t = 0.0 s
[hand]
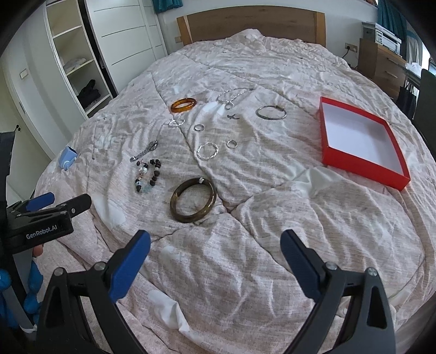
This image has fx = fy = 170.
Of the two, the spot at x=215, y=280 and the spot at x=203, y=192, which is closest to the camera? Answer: spot at x=215, y=280
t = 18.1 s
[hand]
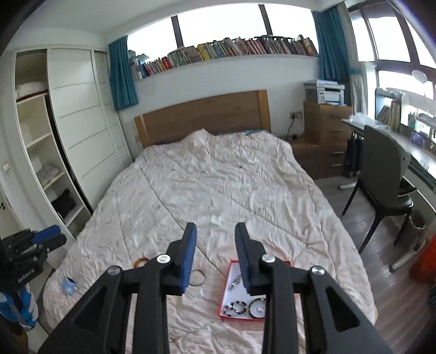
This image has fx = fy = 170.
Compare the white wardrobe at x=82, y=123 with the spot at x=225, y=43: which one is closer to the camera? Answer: white wardrobe at x=82, y=123
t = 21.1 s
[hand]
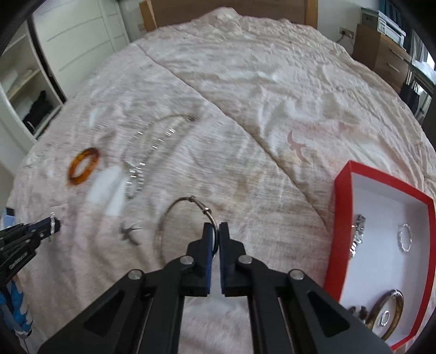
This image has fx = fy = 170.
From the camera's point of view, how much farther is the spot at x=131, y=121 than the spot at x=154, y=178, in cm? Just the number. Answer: 7.0
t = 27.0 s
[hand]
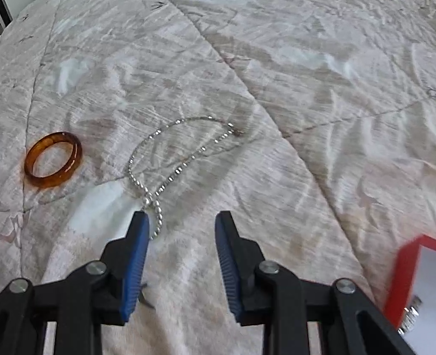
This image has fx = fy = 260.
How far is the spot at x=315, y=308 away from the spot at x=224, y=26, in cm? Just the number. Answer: 42.0
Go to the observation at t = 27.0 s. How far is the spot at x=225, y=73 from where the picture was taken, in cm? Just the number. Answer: 30.9
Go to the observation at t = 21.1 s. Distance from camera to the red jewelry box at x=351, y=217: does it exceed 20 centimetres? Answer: No
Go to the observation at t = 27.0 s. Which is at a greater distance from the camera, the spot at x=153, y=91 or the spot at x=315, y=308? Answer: spot at x=153, y=91
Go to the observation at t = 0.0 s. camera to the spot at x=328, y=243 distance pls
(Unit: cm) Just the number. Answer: 16.2
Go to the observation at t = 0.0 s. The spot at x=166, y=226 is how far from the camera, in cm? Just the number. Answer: 22.9
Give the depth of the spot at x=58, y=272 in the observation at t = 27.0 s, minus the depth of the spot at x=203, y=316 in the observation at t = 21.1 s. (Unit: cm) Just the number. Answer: 7.6
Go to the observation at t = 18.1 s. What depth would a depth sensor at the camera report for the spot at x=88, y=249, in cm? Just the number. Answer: 68.2
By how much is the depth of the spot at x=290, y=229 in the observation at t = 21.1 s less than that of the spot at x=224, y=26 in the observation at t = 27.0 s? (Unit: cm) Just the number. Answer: 24.2
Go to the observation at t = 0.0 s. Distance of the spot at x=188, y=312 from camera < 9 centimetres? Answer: No
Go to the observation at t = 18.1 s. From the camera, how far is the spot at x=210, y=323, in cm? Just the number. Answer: 36.8
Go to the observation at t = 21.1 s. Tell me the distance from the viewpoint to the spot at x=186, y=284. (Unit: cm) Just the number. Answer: 6.5
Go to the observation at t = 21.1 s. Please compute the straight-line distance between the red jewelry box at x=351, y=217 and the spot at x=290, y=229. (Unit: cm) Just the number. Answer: 5.8
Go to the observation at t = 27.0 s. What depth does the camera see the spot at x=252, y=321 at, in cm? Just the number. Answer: 7.2
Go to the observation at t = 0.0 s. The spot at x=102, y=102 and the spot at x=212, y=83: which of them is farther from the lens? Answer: spot at x=102, y=102
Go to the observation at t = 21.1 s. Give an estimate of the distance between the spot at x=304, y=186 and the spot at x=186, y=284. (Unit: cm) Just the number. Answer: 14.4
